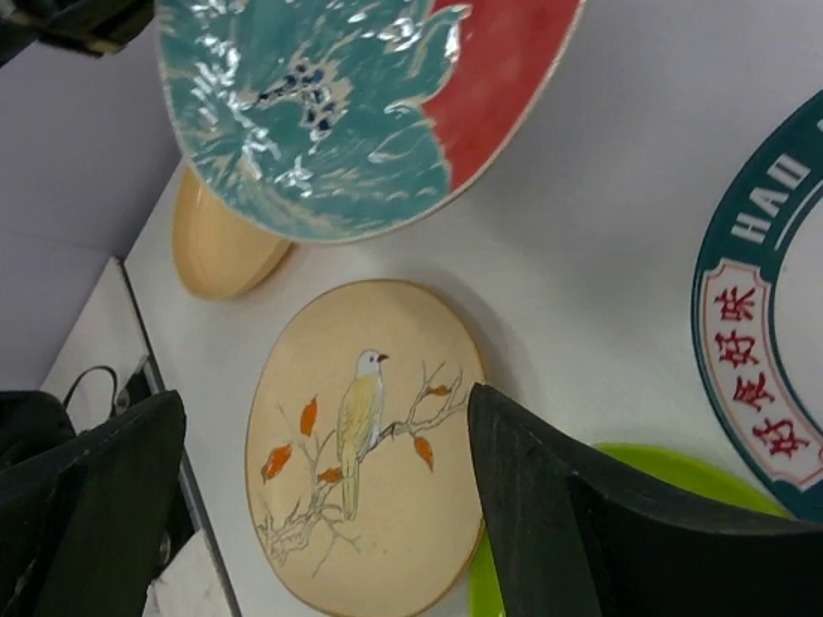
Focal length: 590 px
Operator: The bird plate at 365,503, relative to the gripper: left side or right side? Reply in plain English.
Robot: Easy: right.
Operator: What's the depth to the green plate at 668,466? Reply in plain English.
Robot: The camera is 9.3 in from the green plate at 668,466.
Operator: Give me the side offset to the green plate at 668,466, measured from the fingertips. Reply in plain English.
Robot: Best guess: 5.3 in right.
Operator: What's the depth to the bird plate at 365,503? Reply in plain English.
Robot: It's about 13.9 in away.
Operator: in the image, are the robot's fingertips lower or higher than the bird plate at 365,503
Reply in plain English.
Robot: In the image, the robot's fingertips appear higher than the bird plate at 365,503.
